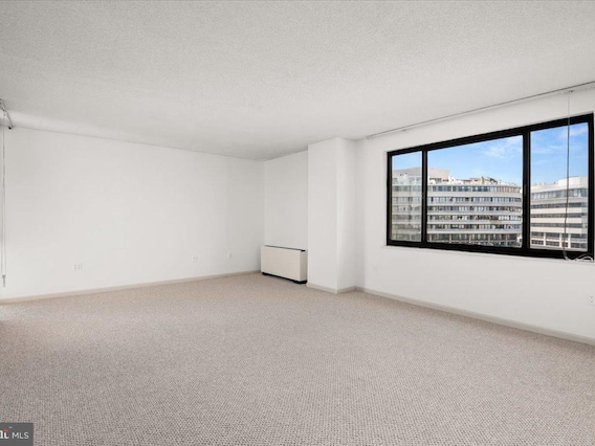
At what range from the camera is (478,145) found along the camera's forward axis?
4.84 meters

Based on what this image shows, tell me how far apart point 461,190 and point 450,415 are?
137 inches

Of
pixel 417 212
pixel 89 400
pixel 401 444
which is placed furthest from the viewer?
pixel 417 212

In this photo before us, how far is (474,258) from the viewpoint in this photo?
462 centimetres

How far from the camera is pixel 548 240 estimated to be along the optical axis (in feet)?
13.3

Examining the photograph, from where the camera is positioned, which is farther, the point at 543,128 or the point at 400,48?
the point at 543,128

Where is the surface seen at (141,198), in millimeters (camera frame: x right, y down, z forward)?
(-2846, -450, 6546)

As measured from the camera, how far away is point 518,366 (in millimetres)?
3082

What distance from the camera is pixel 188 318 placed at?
4.53 metres

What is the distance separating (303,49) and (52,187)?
192 inches

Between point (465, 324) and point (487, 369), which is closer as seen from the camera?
point (487, 369)

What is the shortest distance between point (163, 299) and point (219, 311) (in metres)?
1.20

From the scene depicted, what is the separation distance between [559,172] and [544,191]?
0.82 ft

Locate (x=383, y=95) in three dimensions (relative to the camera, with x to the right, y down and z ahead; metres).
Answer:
(0.94, -1.39, 3.92)

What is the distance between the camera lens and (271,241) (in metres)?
8.15

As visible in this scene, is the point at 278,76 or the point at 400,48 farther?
the point at 278,76

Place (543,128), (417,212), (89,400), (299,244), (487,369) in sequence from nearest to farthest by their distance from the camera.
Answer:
(89,400), (487,369), (543,128), (417,212), (299,244)

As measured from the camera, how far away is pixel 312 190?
21.2 feet

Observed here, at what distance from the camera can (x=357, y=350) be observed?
3.48 meters

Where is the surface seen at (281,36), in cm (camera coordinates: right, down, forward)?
(-12, -138, 264)

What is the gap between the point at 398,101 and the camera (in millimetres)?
4101

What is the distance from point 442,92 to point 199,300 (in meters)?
4.33

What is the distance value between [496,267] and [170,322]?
13.2 ft
